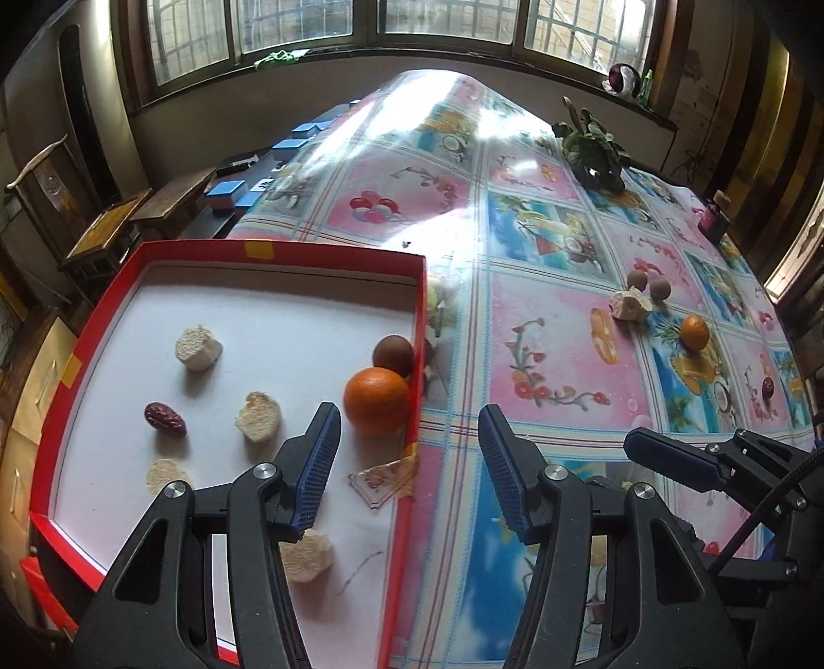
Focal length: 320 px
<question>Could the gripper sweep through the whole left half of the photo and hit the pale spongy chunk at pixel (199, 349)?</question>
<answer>yes</answer>
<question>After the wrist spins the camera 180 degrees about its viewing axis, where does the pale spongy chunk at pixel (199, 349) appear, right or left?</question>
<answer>right</answer>
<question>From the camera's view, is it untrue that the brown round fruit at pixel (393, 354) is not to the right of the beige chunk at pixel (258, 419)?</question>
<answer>yes</answer>
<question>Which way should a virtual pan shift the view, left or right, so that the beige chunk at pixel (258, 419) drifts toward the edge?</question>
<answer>right</answer>
